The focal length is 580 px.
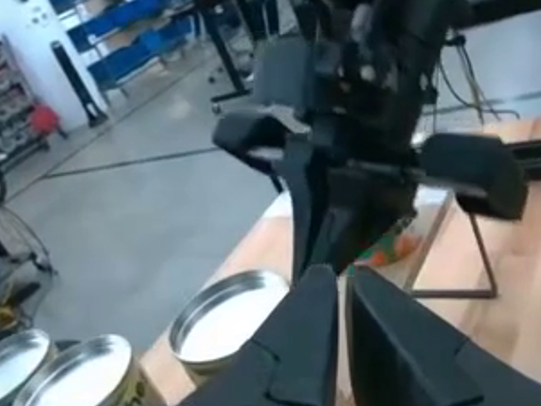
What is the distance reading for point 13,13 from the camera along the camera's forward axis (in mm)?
5481

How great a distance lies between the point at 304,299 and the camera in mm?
88

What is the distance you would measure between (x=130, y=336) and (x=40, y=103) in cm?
386.8

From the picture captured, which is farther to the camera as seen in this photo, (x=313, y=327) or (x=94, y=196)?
(x=94, y=196)

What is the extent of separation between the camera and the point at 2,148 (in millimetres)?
5394

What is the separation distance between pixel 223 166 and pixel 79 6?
3046mm

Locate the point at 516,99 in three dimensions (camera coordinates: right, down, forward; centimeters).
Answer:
(123.8, -51.9, 286.8)

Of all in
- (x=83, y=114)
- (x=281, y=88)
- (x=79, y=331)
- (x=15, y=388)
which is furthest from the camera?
(x=83, y=114)

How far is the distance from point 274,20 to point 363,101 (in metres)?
4.828

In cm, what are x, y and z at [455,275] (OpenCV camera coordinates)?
(20.3, 7.9, 63.3)

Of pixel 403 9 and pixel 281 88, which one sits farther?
pixel 403 9

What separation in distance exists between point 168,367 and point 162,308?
7.452 ft

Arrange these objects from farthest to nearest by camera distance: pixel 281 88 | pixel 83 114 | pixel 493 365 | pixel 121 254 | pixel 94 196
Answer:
pixel 83 114 > pixel 94 196 > pixel 121 254 > pixel 281 88 > pixel 493 365

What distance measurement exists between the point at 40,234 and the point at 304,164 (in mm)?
4205

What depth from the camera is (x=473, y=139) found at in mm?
272

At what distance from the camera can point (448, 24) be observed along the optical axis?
337 mm

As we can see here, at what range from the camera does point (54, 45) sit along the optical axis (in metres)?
5.727

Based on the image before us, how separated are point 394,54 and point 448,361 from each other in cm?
26.8

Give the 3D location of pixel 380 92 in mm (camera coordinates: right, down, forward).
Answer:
(57, -57, 299)

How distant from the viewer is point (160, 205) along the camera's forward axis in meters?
3.742

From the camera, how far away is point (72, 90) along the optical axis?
588.3 cm

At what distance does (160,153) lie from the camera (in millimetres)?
4601

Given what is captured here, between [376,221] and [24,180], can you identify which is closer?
[376,221]
